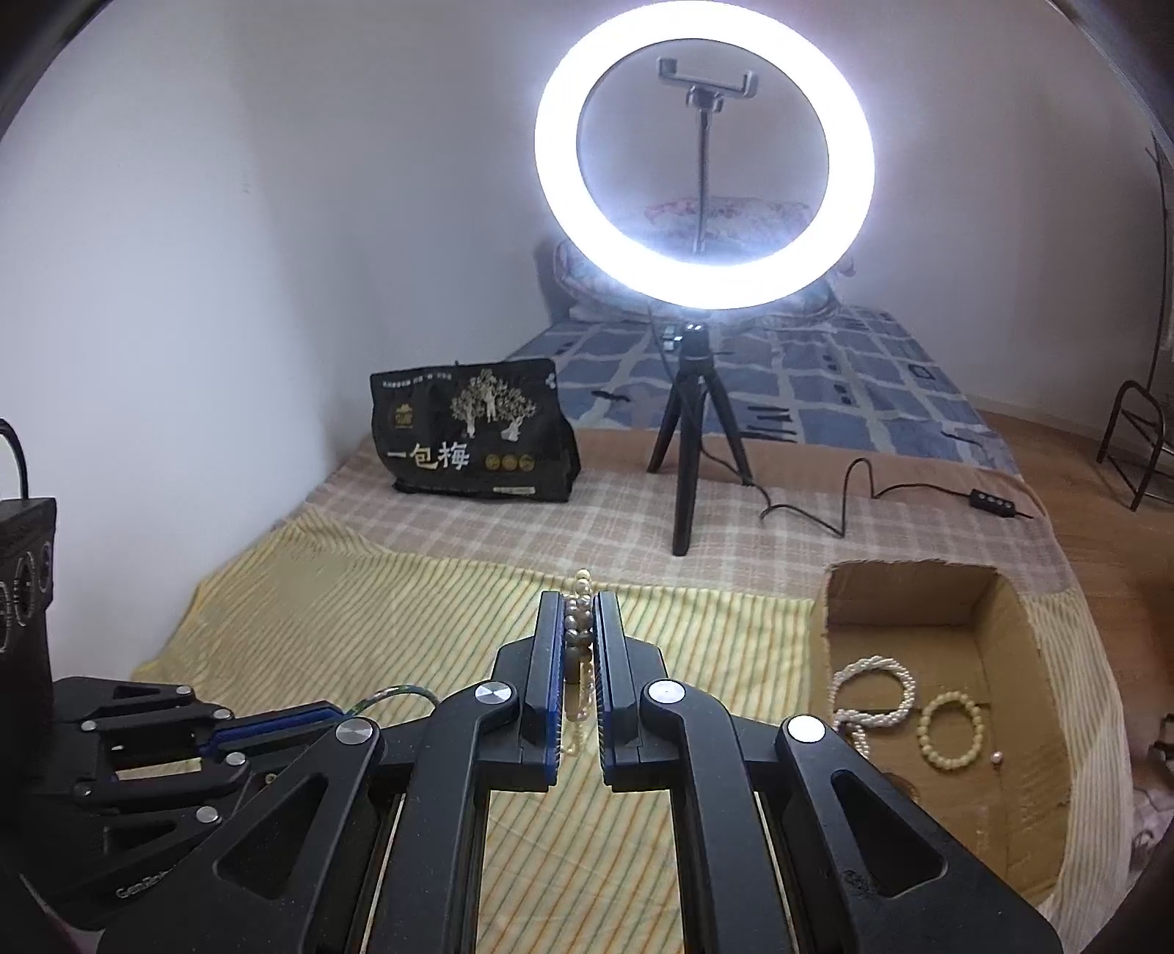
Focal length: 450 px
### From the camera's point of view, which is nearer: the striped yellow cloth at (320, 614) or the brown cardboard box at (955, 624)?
the brown cardboard box

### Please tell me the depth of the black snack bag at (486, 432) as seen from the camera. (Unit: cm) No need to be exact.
47 centimeters

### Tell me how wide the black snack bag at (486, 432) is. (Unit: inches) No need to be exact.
6 inches

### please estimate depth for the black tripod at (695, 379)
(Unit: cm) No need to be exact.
38 centimeters

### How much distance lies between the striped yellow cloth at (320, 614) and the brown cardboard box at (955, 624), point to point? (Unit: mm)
558 millimeters

